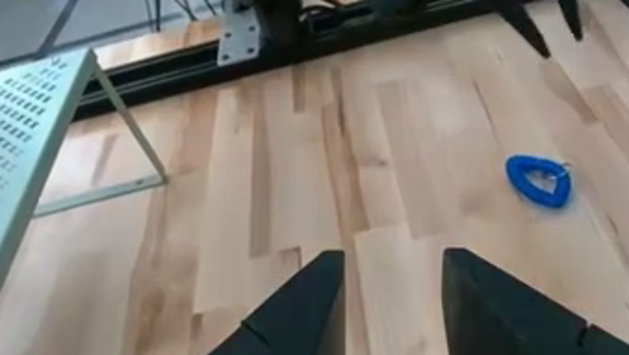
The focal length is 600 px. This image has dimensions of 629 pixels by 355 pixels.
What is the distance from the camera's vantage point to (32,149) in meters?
0.40

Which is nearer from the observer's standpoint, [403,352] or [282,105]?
[403,352]

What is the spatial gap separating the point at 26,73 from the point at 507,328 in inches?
19.73

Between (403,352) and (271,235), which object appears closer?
(403,352)

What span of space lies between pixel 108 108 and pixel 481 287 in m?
0.70

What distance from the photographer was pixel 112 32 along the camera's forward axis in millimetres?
2995

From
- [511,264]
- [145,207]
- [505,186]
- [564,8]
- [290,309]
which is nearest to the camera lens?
[290,309]

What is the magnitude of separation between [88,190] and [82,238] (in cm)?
7.2

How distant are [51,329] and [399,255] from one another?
11.25 inches

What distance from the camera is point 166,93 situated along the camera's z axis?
717 millimetres

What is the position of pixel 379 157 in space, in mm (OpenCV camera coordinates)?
(58, -18, 537)

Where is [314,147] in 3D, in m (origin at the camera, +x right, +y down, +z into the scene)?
(0.000, -0.028, 0.574)

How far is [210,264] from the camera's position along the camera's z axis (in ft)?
1.63

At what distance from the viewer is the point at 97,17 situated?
3.18 m

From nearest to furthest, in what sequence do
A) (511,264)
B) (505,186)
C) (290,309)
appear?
(290,309) < (511,264) < (505,186)

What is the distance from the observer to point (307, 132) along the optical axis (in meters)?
0.59

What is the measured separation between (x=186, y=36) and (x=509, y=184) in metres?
0.49

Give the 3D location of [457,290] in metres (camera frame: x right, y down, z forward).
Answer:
(0.022, 0.018, 0.094)

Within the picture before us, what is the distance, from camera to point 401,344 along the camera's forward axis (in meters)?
0.40

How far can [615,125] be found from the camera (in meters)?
0.49

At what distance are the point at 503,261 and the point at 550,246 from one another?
3.4 cm

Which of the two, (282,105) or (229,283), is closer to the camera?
(229,283)

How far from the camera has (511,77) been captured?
1.869 feet
